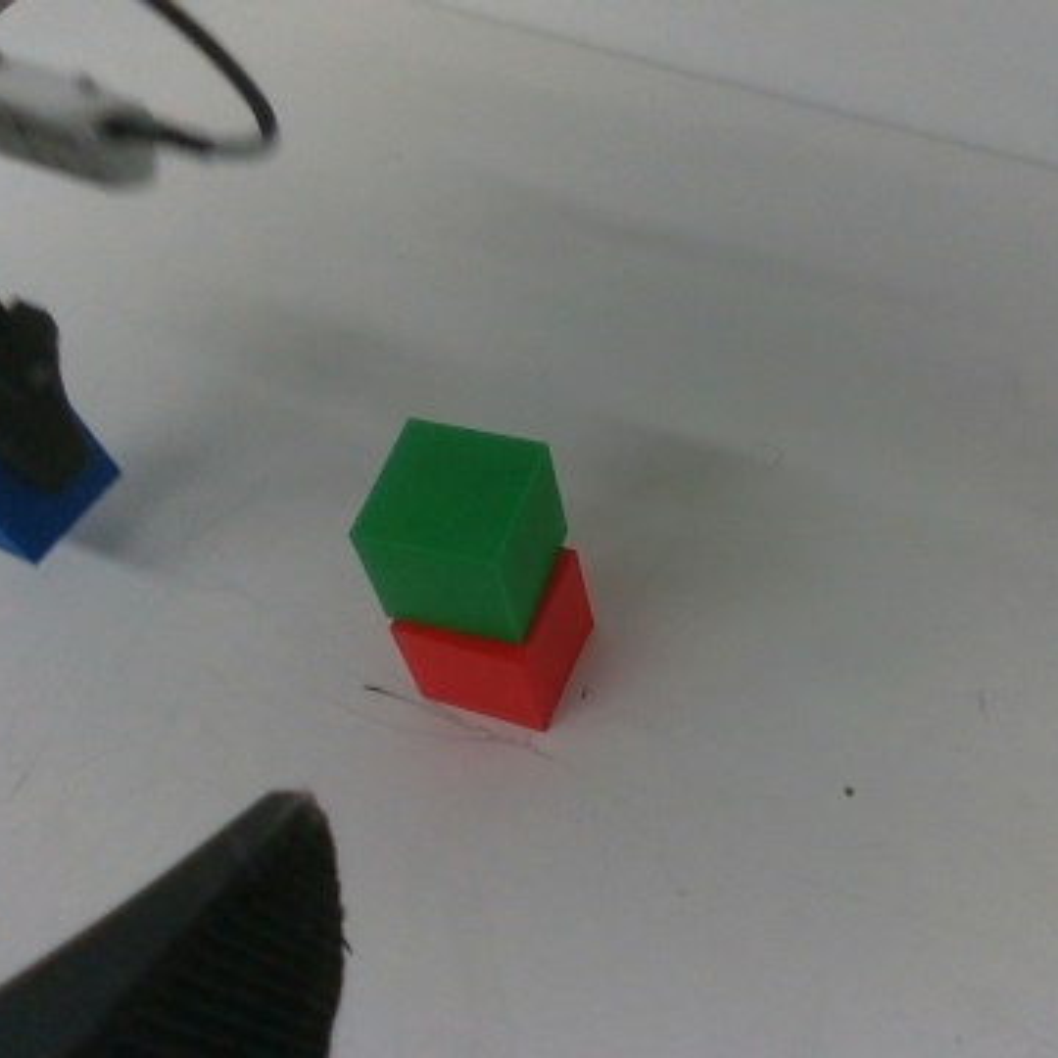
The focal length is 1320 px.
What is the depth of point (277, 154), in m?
0.696
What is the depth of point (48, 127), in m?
0.447
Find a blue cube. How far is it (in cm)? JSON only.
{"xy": [4, 477], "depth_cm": 48.1}
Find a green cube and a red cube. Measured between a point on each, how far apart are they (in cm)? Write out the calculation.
Green cube: at (459, 524), depth ≈ 41.1 cm
Red cube: at (501, 653), depth ≈ 44.5 cm
Gap across the image ≈ 4.4 cm
Depth gap = 44.5 − 41.1 = 3.4 cm
Total distance = √(gap across the image² + depth gap²) = √(4.4² + 3.4²) = 5.6 cm
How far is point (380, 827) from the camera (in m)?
0.463
